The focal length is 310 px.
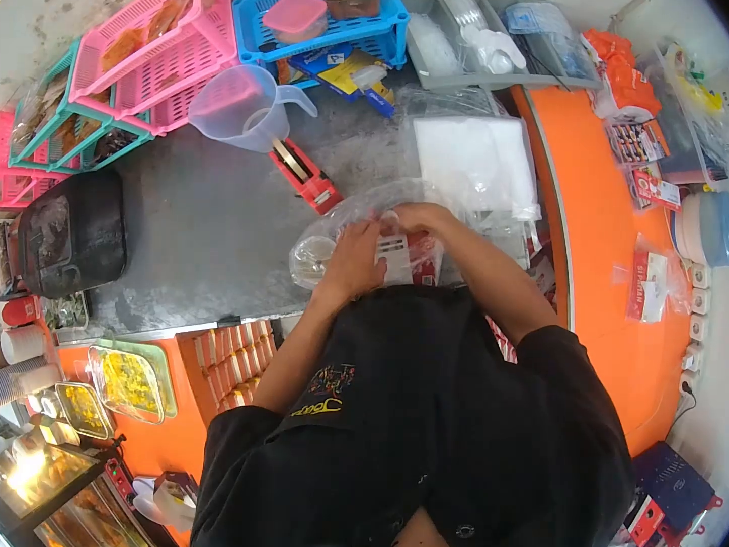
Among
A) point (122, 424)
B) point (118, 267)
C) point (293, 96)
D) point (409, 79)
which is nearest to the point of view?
point (293, 96)

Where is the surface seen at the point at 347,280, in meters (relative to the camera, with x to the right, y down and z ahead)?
(-0.023, 0.010, 0.422)

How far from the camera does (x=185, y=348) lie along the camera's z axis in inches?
27.20

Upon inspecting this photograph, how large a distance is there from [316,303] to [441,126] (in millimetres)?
454

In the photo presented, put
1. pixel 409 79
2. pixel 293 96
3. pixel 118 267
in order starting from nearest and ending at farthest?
1. pixel 293 96
2. pixel 409 79
3. pixel 118 267

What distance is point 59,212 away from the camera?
0.602 metres

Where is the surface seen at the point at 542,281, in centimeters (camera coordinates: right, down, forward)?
(61.6, 2.3, 93.7)

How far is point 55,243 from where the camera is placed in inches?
25.44

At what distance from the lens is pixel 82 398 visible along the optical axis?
0.710 meters

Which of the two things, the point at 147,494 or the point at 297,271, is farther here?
the point at 147,494

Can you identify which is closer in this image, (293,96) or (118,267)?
(293,96)

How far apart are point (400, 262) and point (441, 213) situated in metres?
0.116

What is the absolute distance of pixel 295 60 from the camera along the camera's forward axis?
54.4 cm

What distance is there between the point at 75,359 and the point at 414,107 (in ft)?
4.244

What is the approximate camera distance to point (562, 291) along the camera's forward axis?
2.092 feet

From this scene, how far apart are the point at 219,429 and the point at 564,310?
2.441 ft

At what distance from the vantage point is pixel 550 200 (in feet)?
2.064

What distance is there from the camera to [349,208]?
530mm

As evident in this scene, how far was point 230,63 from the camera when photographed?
0.439 meters

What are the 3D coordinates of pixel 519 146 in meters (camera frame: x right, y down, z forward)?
(0.340, -0.270, 0.564)

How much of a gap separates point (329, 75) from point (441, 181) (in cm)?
31.0

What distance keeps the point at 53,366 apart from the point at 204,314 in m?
0.870
